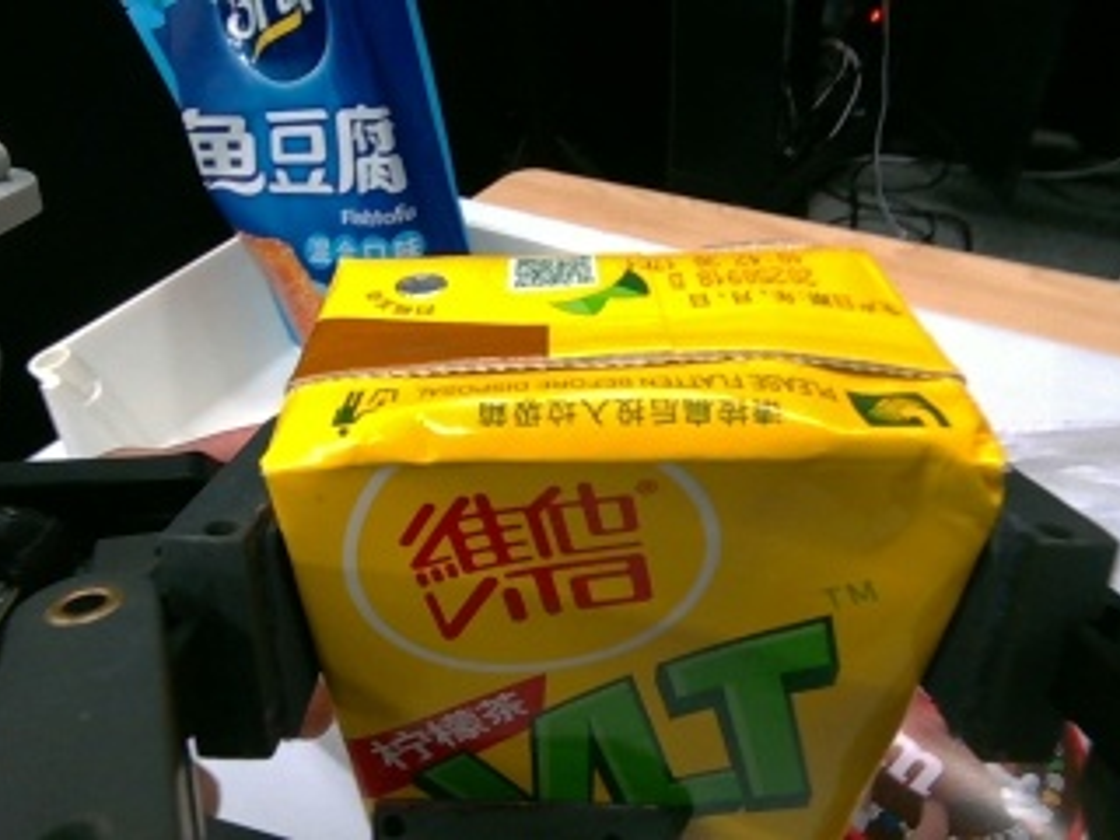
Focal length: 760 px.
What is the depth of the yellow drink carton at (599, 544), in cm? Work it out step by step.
Actual size ≈ 6.5 cm
Edge pixels: (288, 544), (985, 544)
Size in pixels = 985 − 288 = 697 px
Depth = focal length × actual size ÷ size in pixels = 760 × 6.5 ÷ 697 = 7.1 cm
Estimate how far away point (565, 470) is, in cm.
6.6
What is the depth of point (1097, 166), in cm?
161.9
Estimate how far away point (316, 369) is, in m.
0.08
